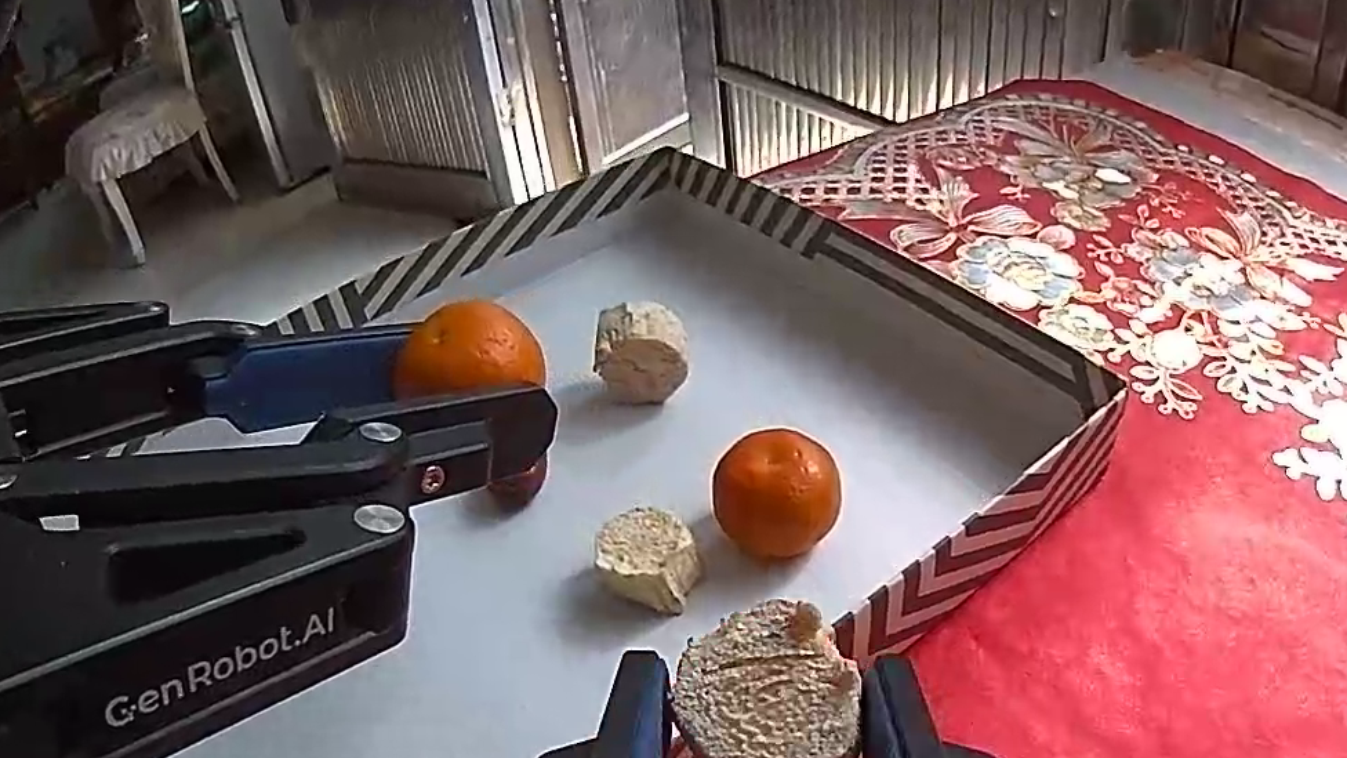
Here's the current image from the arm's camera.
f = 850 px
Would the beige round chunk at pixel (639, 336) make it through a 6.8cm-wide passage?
yes

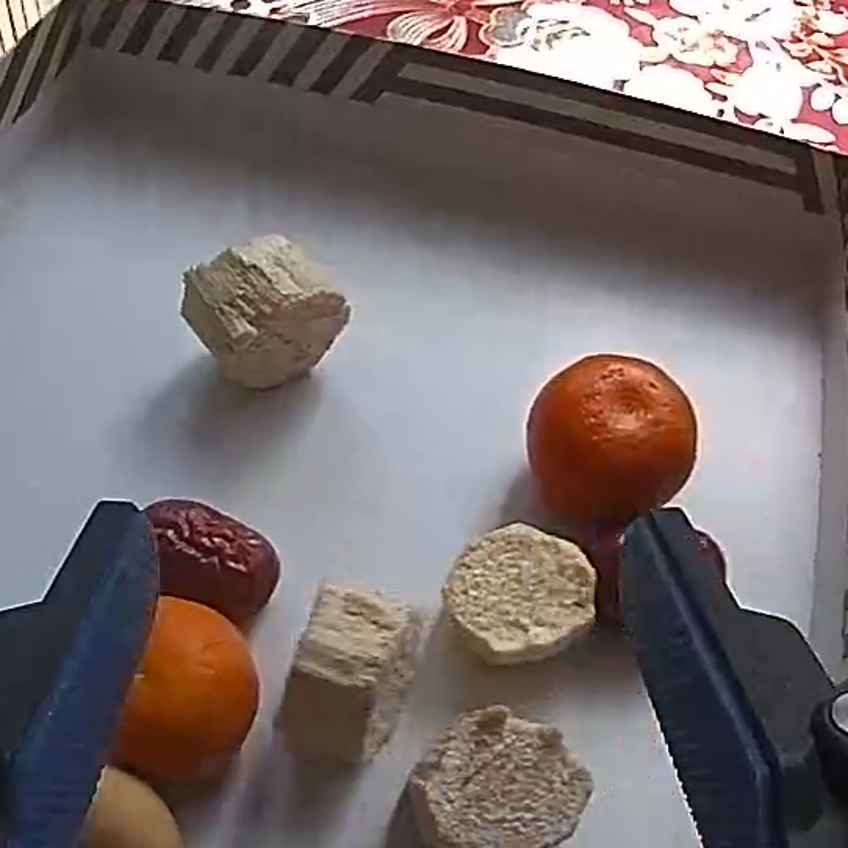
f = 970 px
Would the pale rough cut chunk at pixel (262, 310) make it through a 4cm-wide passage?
yes

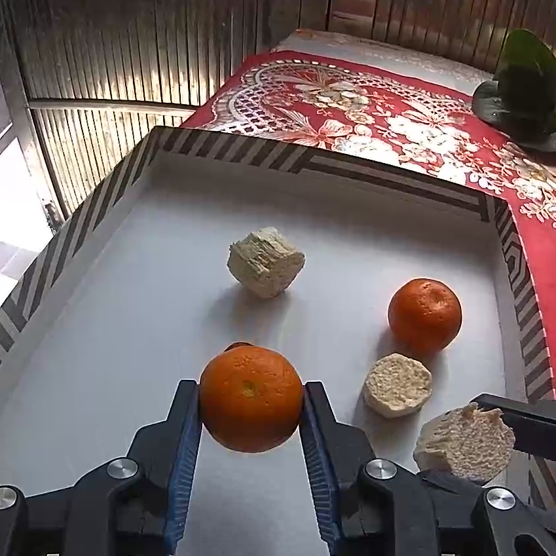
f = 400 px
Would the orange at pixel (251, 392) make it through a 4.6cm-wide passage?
yes

